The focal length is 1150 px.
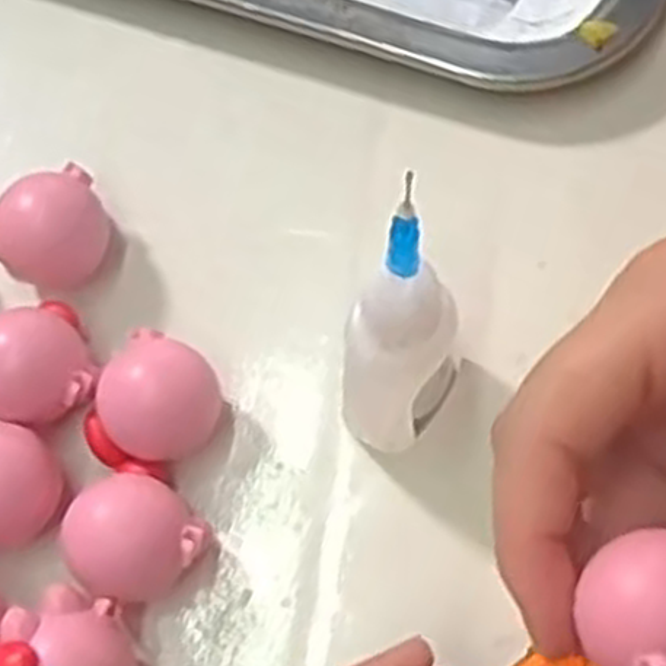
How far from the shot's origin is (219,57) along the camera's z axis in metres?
0.334

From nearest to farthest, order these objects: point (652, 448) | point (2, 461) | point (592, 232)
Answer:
point (652, 448) < point (2, 461) < point (592, 232)

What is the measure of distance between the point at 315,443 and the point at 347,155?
0.278 ft

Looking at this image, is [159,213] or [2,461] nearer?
[2,461]

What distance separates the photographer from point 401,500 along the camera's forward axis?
0.282m

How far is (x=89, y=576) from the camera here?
0.259m

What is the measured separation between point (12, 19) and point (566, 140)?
0.168 meters

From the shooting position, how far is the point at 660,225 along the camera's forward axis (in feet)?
1.006

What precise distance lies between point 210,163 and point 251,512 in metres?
0.102

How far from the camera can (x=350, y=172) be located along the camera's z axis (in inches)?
12.54

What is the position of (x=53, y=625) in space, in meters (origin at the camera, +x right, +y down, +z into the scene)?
(-0.061, 0.064, 0.250)

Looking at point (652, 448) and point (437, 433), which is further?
point (437, 433)

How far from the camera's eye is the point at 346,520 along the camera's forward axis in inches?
11.06

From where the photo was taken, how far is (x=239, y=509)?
0.283 meters

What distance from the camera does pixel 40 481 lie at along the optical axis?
0.271 metres

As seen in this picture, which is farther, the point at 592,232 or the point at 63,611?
the point at 592,232

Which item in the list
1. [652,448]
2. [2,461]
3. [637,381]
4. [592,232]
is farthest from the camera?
[592,232]

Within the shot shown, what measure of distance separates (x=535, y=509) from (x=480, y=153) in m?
0.132

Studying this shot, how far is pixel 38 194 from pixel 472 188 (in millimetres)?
115

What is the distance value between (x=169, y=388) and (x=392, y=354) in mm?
60

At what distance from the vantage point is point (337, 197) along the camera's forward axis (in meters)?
0.317

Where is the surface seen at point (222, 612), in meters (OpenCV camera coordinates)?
(-0.027, 0.067, 0.274)

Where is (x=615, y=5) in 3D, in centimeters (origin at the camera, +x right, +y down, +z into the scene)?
(7.6, -8.8, 31.0)
